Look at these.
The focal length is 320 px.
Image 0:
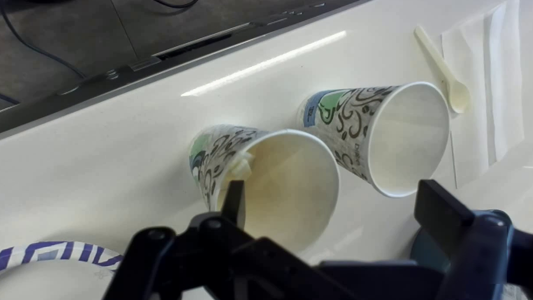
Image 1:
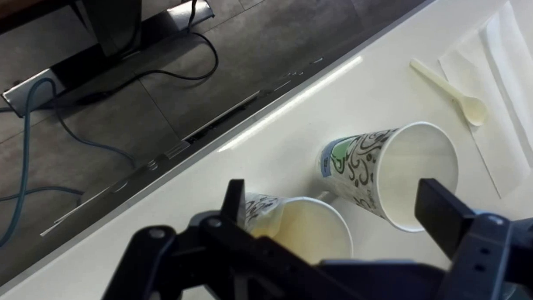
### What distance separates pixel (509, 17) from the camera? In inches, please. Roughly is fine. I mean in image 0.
17

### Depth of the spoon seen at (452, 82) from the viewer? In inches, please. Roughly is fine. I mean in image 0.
16

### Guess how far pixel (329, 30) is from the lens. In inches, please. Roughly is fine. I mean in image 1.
51

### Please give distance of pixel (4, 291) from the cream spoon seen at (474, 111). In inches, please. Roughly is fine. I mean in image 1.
21

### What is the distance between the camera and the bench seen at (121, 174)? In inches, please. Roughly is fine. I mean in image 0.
10

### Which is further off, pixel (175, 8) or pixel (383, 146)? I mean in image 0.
pixel (175, 8)

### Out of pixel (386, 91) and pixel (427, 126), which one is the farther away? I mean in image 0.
pixel (427, 126)

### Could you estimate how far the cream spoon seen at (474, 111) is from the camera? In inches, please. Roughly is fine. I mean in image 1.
16

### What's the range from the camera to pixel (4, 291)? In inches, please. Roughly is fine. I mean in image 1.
10

